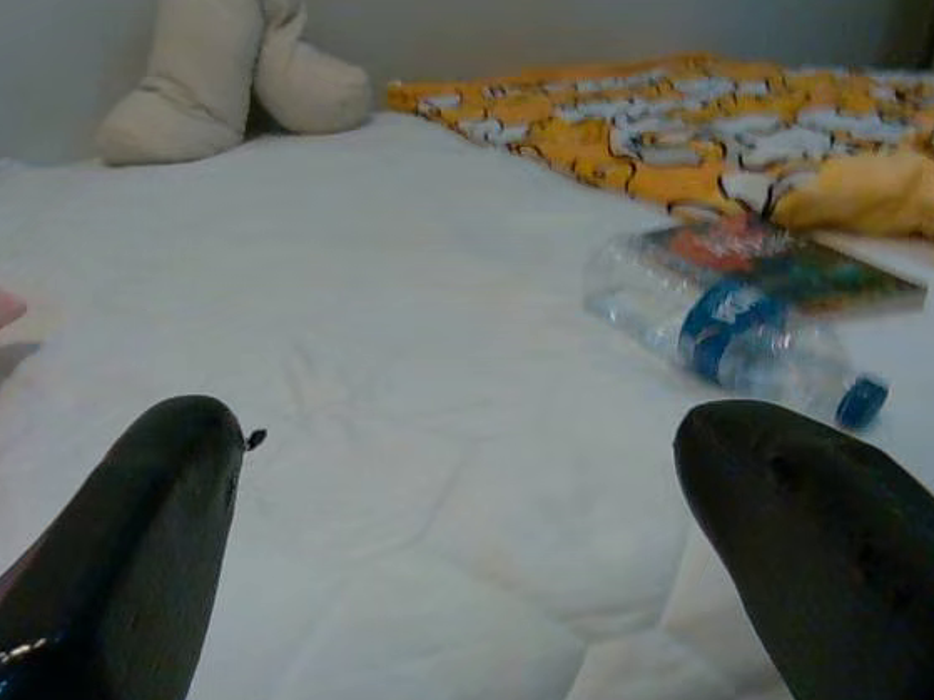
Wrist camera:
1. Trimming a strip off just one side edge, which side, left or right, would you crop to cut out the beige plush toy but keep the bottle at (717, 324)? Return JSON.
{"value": "left"}
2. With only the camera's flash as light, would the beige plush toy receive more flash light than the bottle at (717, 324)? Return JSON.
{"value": "no"}
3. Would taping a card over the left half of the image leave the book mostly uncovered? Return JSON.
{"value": "yes"}
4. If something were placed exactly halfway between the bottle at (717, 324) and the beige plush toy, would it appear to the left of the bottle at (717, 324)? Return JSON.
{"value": "yes"}
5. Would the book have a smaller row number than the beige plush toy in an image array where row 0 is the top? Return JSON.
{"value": "no"}
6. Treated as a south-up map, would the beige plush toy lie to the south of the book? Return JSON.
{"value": "yes"}
